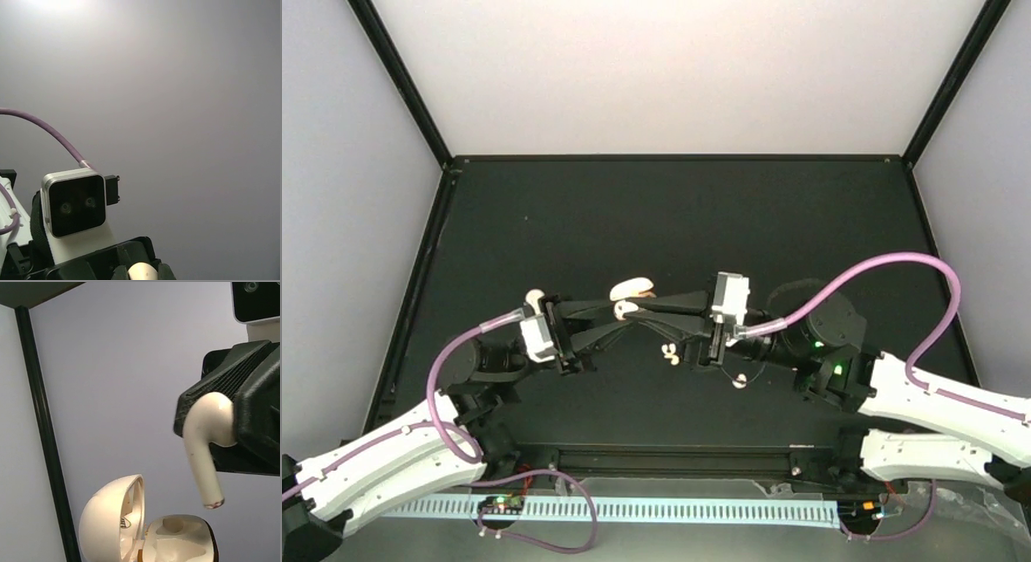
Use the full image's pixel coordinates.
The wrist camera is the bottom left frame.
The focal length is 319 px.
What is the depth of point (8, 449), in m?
0.788
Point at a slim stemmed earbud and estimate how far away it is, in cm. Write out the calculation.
Position in the image: (202, 476)
Edges: (206, 394), (211, 509)
Size in the image = sqrt((211 - 206)**2 + (509 - 394)**2) = 115 px
Physical size ~ 3.2 cm
Depth = focal length * physical size / size in the image = 319 * 3.2 / 115 = 8.9 cm
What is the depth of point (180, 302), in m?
0.772
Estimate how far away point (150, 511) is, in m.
0.805
